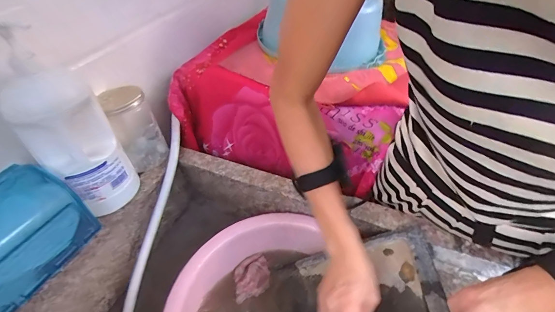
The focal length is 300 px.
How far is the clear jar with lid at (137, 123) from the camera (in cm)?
58.5
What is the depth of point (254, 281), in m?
0.543
